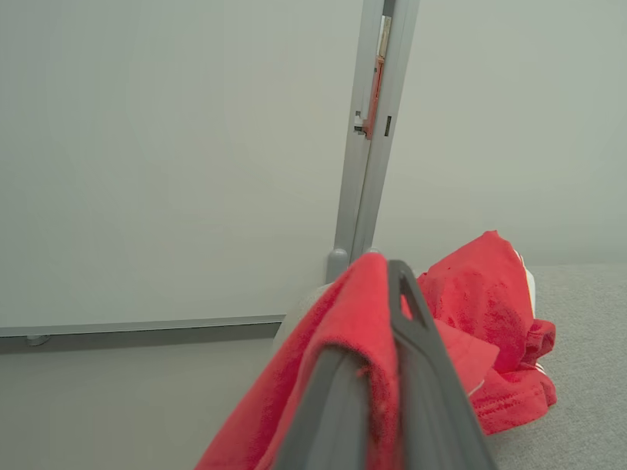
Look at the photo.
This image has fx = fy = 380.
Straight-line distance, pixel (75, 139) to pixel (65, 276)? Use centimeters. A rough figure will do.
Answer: 23cm
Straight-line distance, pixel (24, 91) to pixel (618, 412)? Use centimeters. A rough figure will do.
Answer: 73cm
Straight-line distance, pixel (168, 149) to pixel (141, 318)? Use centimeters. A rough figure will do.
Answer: 32cm
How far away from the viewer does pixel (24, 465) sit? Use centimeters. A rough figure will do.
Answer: 54cm
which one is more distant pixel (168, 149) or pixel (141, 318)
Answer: pixel (141, 318)
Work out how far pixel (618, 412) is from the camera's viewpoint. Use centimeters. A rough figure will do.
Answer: 25cm
